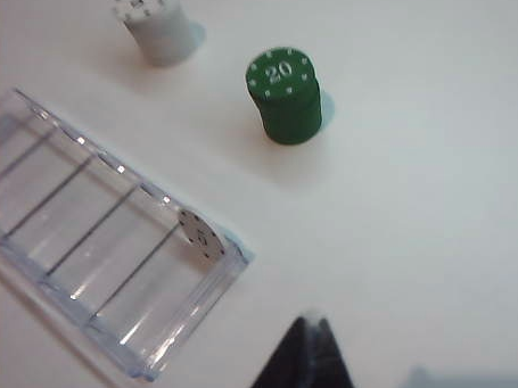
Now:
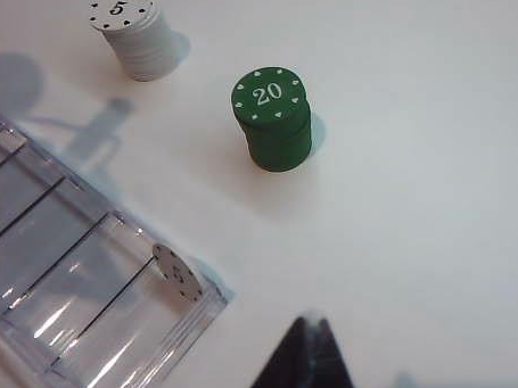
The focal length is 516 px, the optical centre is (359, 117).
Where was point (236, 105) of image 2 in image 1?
[250, 83]
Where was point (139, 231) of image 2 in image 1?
[165, 201]
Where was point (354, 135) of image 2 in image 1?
[360, 111]
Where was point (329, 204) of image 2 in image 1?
[338, 173]
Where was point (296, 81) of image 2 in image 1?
[305, 59]
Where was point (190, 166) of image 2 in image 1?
[209, 143]
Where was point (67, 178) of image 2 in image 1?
[96, 156]
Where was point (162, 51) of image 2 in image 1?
[179, 38]
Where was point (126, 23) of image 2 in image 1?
[147, 14]
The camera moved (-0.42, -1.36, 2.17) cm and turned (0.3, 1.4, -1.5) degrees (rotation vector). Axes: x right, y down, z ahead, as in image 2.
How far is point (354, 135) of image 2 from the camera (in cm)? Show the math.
Same point in image 1: (360, 111)
Lens distortion: small
With the camera's turn undone = (360, 111) rotated by (-0.3, -1.4, 1.5) degrees = (348, 114)
Parallax in y = 114 − 135 = -21 px
Pixels from centre = 114 − 117 = -3 px
Depth = (focal length × move down − pixels from centre × move ahead) ÷ parallax = (516 × (-1.36) − (-3) × 2.17) ÷ (-21) = (-701.76 − (-6.51)) ÷ (-21) = -695.25 ÷ (-21) = 33.1 cm
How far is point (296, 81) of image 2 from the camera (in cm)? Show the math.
Same point in image 1: (305, 59)
Lens distortion: small
With the camera's turn undone = (305, 59) rotated by (-0.3, -1.4, 1.5) degrees = (294, 60)
Parallax in y = 60 − 81 = -21 px
Pixels from centre = 60 − 117 = -57 px
Depth = (focal length × move down − pixels from centre × move ahead) ÷ parallax = (516 × (-1.36) − (-57) × 2.17) ÷ (-21) = (-701.76 − (-123.69)) ÷ (-21) = -578.07 ÷ (-21) = 27.5 cm
